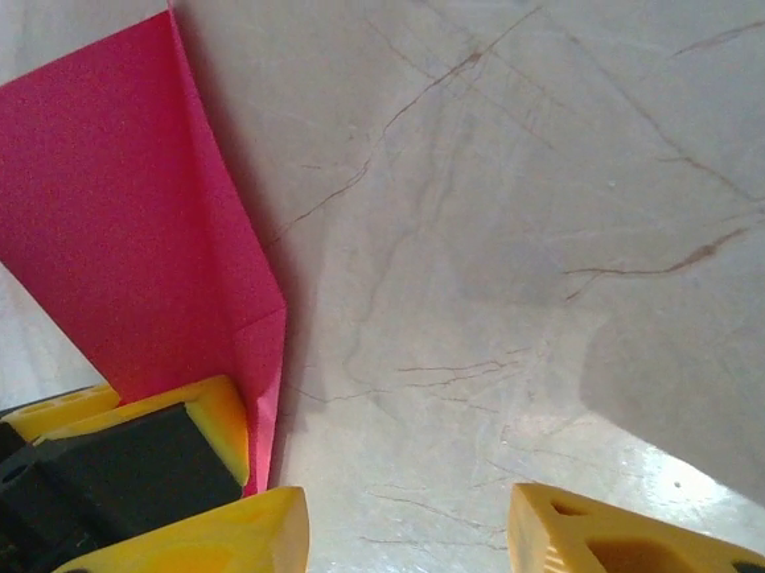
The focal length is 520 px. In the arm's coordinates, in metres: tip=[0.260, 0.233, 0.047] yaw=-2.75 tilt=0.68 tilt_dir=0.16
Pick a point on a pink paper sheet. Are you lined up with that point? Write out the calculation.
Pink paper sheet: at (115, 217)
Going straight down, the gripper lands at: (505, 429)
Offset right in the picture ≈ -0.125 m
Offset up in the picture ≈ 0.044 m
Picture right, in the arm's axes = (cos(yaw), sin(yaw)) = (cos(-2.75), sin(-2.75)) = (-0.924, -0.382)
Picture up, in the arm's axes = (-sin(yaw), cos(yaw)) = (0.382, -0.924)
Move = offset right × picture right + offset up × picture up = -0.125 × (-0.924, -0.382) + 0.044 × (0.382, -0.924) = (0.132, 0.007) m
Goal = tip + move = (0.260, 0.233) + (0.132, 0.007) = (0.392, 0.240) m
Length of the move = √(0.132² + 0.007²) = 0.132 m
Lined up (within 0.02 m)? 0.132 ≥ 0.02, so no
